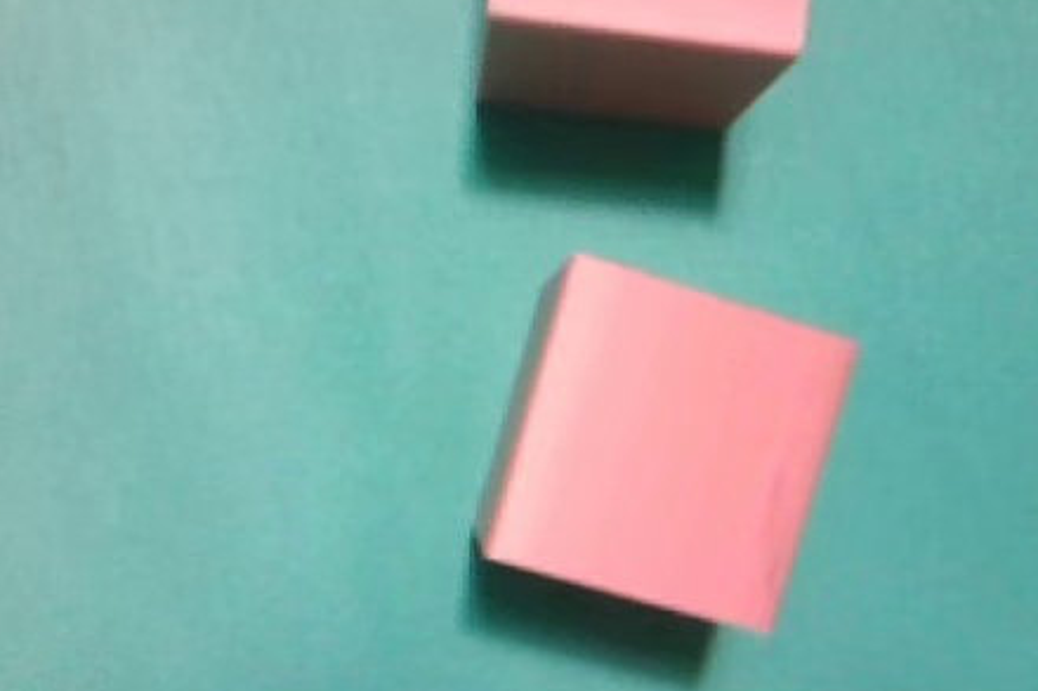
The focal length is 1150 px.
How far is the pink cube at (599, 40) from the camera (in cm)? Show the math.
Physical size ~ 3.2 cm
Edges: (487, 40), (805, 40)
Apparent size = 805 - 487 = 318 px
Distance from the camera = focal length * physical size / apparent size = 1150 * 3.2 / 318 = 11.6 cm
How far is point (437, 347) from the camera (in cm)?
13.8
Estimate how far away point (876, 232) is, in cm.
14.5
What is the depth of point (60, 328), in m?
0.133
